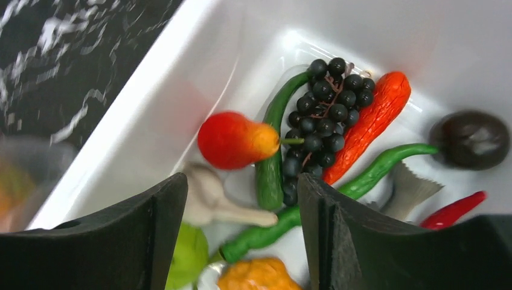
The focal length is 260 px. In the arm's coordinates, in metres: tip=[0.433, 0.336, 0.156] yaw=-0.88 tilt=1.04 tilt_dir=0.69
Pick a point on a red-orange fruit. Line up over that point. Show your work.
Red-orange fruit: at (232, 140)
Spot straight below the gripper: (246, 183)
Offset right in the image ≈ -0.010 m
Offset up in the image ≈ 0.035 m
Image right, in the arm's axes = (cos(yaw), sin(yaw)) = (cos(-0.88), sin(-0.88)) = (0.637, -0.771)
Image up, in the arm's axes = (-sin(yaw), cos(yaw)) = (0.771, 0.637)
Move = offset right × image right + offset up × image up = -0.010 × (0.637, -0.771) + 0.035 × (0.771, 0.637) = (0.021, 0.030) m
Target = tip + move = (0.433, 0.336) + (0.021, 0.030) = (0.454, 0.366) m
Length of the move = √(0.021² + 0.030²) = 0.037 m
Lined up before the move (within 0.02 m)? 0.037 ≥ 0.02, so no
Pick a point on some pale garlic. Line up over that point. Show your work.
Pale garlic: at (209, 196)
Spot straight below the gripper: (246, 183)
Offset right in the image ≈ -0.035 m
Offset up in the image ≈ -0.013 m
Image right, in the arm's axes = (cos(yaw), sin(yaw)) = (cos(-0.88), sin(-0.88)) = (0.637, -0.771)
Image up, in the arm's axes = (-sin(yaw), cos(yaw)) = (0.771, 0.637)
Move = offset right × image right + offset up × image up = -0.035 × (0.637, -0.771) + (-0.013) × (0.771, 0.637) = (-0.032, 0.019) m
Target = tip + move = (0.433, 0.336) + (-0.032, 0.019) = (0.401, 0.355) m
Length of the move = √((-0.032)² + 0.019²) = 0.037 m
Lined up before the move (within 0.02 m)? 0.037 ≥ 0.02, so no
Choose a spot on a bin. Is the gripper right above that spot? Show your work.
Bin: at (181, 72)
Spot straight below the gripper: (246, 183)
Offset right in the image ≈ -0.037 m
Offset up in the image ≈ 0.064 m
Image right, in the arm's axes = (cos(yaw), sin(yaw)) = (cos(-0.88), sin(-0.88)) = (0.637, -0.771)
Image up, in the arm's axes = (-sin(yaw), cos(yaw)) = (0.771, 0.637)
Move = offset right × image right + offset up × image up = -0.037 × (0.637, -0.771) + 0.064 × (0.771, 0.637) = (0.026, 0.069) m
Target = tip + move = (0.433, 0.336) + (0.026, 0.069) = (0.459, 0.405) m
Length of the move = √(0.026² + 0.069²) = 0.074 m
Lined up (within 0.02 m)? 0.074 ≥ 0.02, so no
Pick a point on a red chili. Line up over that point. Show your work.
Red chili: at (453, 211)
Spot straight below the gripper: (246, 183)
Offset right in the image ≈ 0.199 m
Offset up in the image ≈ -0.029 m
Image right, in the arm's axes = (cos(yaw), sin(yaw)) = (cos(-0.88), sin(-0.88)) = (0.637, -0.771)
Image up, in the arm's axes = (-sin(yaw), cos(yaw)) = (0.771, 0.637)
Move = offset right × image right + offset up × image up = 0.199 × (0.637, -0.771) + (-0.029) × (0.771, 0.637) = (0.104, -0.172) m
Target = tip + move = (0.433, 0.336) + (0.104, -0.172) = (0.537, 0.164) m
Length of the move = √(0.104² + (-0.172)²) = 0.201 m
Lined up before the move (within 0.02 m)? 0.201 ≥ 0.02, so no
